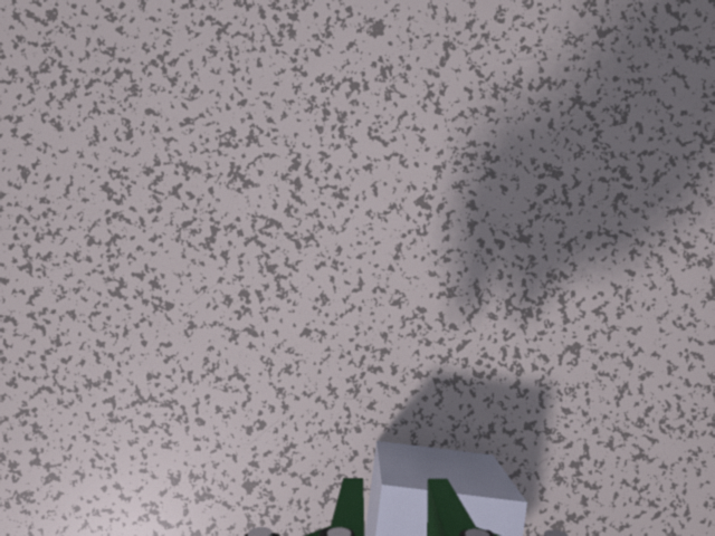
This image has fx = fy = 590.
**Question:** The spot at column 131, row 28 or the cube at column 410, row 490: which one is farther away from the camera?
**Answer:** The spot at column 131, row 28.

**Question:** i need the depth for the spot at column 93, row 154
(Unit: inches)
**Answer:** ~9.3 in.

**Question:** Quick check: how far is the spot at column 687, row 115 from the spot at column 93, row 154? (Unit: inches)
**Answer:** ~9.4 in.

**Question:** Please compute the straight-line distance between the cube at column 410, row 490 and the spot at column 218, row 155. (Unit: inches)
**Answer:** ~5.7 in.

